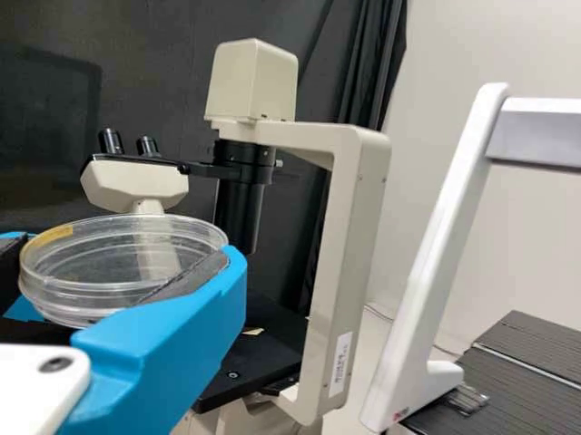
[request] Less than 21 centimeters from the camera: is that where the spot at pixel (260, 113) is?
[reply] no
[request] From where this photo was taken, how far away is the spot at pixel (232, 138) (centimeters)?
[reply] 36.2 centimeters
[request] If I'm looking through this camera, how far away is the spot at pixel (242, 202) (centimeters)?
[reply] 37.4 centimeters
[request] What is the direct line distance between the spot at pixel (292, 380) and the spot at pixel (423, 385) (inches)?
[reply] 4.2 inches
